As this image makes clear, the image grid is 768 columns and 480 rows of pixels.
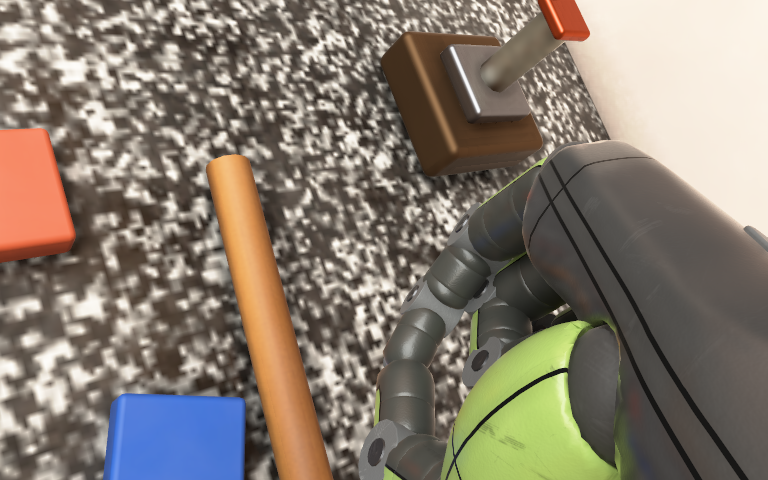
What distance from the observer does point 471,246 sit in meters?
0.177

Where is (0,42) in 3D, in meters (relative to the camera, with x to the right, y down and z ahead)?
(-0.175, -0.090, 0.286)

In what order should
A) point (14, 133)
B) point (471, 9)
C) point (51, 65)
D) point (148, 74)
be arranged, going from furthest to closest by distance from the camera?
point (471, 9) > point (148, 74) > point (51, 65) > point (14, 133)

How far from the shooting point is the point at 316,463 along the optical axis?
0.866 feet

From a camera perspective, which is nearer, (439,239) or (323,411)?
(323,411)

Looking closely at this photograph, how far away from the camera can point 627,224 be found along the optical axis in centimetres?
10.4

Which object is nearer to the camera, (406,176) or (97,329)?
(97,329)

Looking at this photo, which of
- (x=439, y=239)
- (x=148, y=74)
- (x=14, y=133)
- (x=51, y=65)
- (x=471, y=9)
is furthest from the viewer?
(x=471, y=9)

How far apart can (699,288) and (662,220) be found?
0.062 ft

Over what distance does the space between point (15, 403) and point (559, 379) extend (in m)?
0.223

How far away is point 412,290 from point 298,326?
0.139m

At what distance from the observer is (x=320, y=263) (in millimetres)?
335

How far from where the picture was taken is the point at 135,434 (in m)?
0.240

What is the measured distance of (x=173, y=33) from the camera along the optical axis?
33.9cm

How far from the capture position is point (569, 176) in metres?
0.125

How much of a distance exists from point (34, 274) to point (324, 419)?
0.143 m

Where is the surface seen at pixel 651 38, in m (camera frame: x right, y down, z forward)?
(0.212, -0.160, 0.498)

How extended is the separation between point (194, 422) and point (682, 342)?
0.706 ft

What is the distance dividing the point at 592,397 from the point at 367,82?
34.0cm

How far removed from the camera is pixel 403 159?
39.7cm

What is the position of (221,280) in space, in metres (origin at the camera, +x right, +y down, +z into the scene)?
(-0.078, 0.019, 0.301)

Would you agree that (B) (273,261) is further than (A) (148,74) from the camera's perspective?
No

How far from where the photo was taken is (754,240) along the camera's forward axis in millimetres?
100
